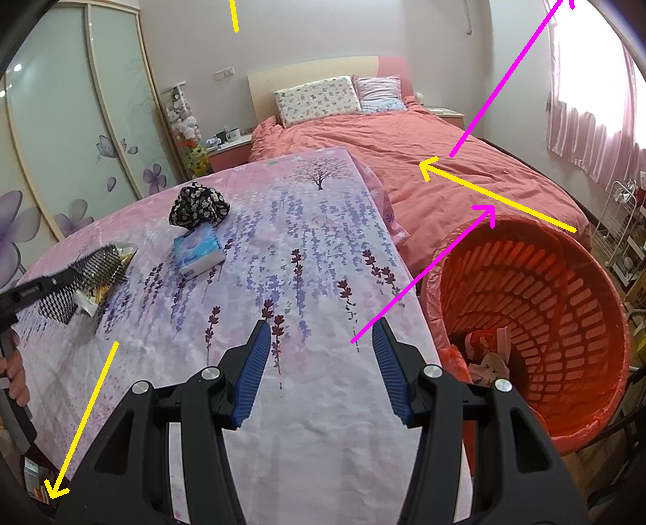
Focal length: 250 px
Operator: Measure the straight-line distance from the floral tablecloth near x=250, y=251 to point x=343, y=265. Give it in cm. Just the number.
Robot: 10.1
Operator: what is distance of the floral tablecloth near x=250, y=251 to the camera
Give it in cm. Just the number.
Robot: 25.4
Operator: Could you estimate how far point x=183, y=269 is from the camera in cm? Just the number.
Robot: 22.4
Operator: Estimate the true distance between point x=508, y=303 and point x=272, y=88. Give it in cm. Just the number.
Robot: 221.2
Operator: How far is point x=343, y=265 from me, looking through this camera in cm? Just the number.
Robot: 22.0
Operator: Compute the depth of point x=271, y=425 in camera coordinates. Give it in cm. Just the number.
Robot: 12.8
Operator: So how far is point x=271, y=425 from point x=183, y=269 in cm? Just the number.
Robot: 17.4
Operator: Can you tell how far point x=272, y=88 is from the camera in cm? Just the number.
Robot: 171.2
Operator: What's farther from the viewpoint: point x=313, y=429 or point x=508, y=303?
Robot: point x=508, y=303
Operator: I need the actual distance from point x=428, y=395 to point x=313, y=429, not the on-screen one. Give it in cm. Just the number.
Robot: 9.0
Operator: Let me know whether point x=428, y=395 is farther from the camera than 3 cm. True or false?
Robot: true
